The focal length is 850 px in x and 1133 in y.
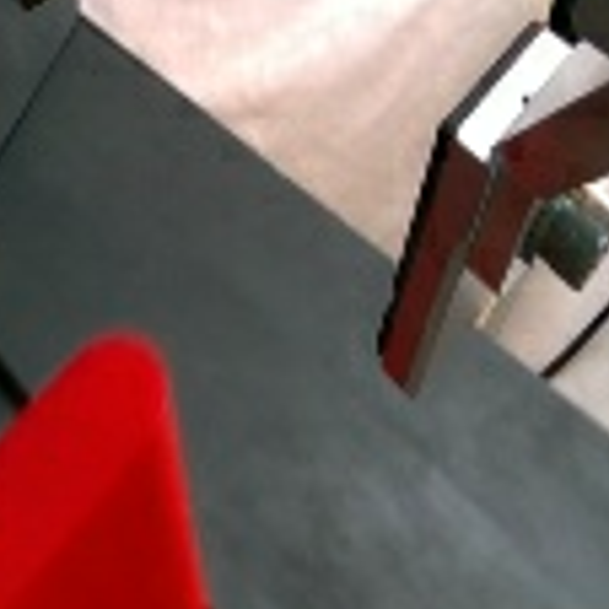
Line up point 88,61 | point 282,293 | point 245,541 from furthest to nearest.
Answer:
point 88,61
point 282,293
point 245,541

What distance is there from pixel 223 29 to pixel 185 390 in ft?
0.993

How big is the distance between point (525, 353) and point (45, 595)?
46.7 centimetres

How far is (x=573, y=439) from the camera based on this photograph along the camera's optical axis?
433 millimetres

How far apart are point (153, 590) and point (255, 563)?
8.36 inches

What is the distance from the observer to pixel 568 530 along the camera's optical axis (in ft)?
1.321

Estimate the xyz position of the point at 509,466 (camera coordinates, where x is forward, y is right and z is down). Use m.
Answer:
(0.418, 0.094, 0.057)

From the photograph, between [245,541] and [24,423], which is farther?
[245,541]

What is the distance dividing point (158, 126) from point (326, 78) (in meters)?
0.141

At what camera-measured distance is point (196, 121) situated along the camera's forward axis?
1.767 ft

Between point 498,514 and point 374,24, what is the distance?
12.00 inches

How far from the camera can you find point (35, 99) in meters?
0.537

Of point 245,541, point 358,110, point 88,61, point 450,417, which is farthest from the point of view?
point 358,110

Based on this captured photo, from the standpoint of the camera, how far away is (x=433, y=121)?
58.7cm

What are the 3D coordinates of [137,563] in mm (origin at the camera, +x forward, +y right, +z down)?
(151, -30, 35)

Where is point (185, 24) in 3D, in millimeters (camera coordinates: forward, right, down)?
(665, -95, -167)

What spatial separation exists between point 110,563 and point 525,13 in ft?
1.636

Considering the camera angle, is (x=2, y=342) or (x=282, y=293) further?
(x=282, y=293)

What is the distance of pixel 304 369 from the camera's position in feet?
1.428

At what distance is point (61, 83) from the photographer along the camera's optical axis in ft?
1.794

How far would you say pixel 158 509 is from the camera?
0.491 feet

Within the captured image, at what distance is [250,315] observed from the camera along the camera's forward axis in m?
0.452

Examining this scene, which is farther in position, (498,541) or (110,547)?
(498,541)
